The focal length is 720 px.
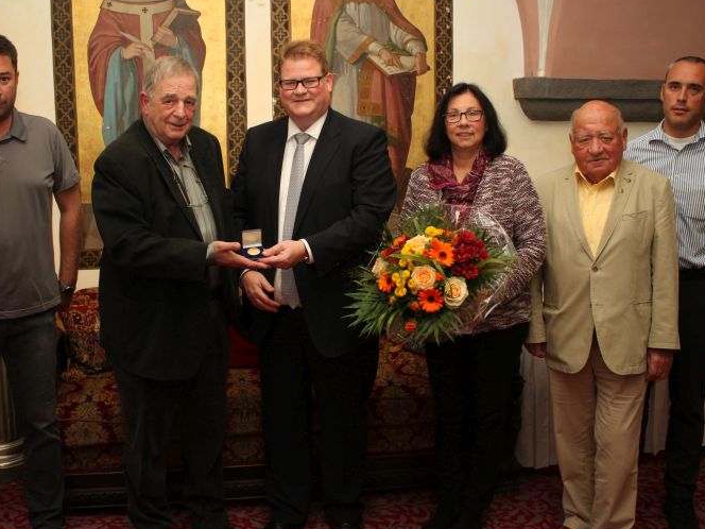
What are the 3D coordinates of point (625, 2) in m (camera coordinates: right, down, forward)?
(1.68, -1.61, 4.53)

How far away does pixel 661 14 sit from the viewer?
181 inches

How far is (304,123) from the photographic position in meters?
2.86

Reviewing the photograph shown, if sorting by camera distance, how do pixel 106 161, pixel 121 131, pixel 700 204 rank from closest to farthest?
pixel 106 161 → pixel 700 204 → pixel 121 131

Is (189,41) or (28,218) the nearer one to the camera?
(28,218)

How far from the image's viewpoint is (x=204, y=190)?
2845mm

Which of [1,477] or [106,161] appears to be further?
[1,477]

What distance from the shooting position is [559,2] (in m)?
4.42

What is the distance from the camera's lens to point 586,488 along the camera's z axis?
9.98ft

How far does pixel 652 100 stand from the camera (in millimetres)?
4629

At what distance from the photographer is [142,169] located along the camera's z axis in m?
2.62

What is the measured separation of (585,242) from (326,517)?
1.64 meters

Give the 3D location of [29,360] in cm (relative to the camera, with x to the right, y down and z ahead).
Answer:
(-133, 39, 292)

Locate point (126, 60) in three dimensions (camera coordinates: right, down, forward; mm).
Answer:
(-1295, -1173, 4109)

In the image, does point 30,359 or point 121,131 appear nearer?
point 30,359

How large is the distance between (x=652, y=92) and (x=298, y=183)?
2.82m

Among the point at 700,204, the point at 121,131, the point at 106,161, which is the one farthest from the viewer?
the point at 121,131

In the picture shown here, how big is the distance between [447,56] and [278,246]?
7.63ft

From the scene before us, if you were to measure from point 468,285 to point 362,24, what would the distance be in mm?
2329

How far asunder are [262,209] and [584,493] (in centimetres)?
177

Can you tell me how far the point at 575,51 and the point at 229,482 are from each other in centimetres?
323

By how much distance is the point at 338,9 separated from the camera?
169 inches

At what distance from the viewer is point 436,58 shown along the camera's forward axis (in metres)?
4.45
